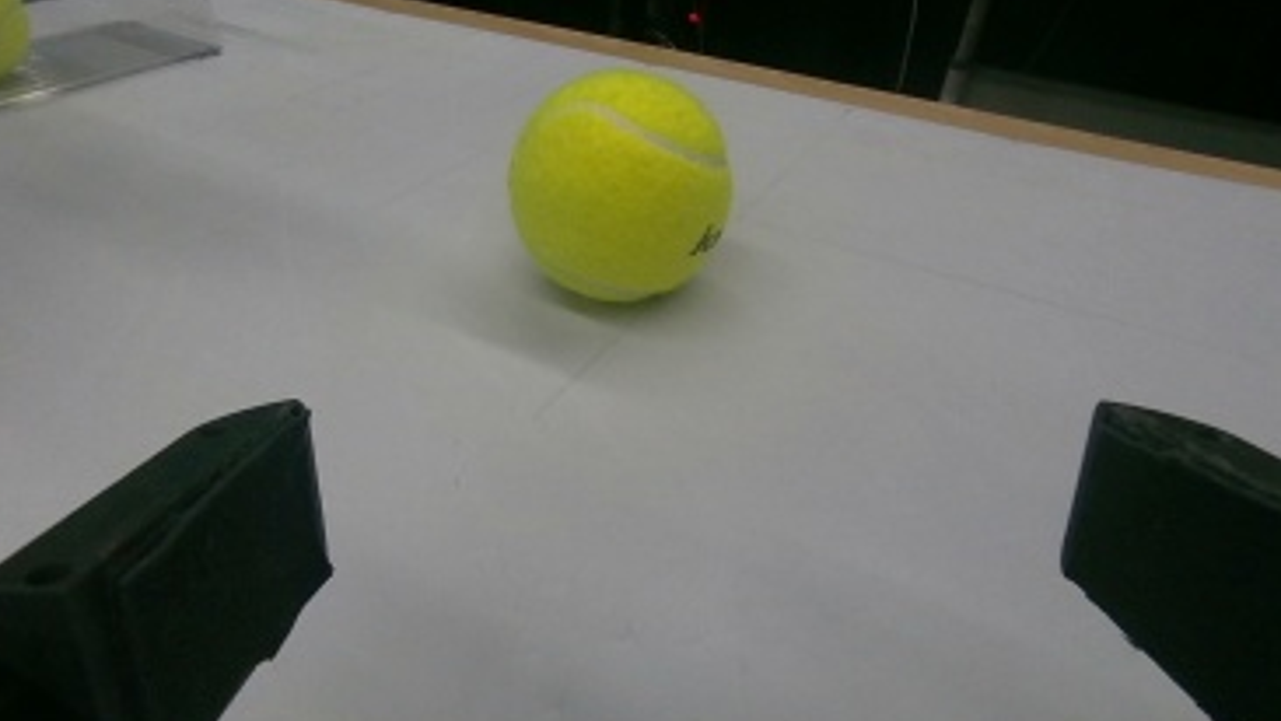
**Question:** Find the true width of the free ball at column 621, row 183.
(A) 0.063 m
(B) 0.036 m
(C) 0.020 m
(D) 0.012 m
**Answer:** A

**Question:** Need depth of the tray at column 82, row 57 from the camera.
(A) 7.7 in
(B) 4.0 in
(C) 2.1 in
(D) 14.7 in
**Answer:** D

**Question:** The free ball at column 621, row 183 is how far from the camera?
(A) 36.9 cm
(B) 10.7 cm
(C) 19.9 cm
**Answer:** C

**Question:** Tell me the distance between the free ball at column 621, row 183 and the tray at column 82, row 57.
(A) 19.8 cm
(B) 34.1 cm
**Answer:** B

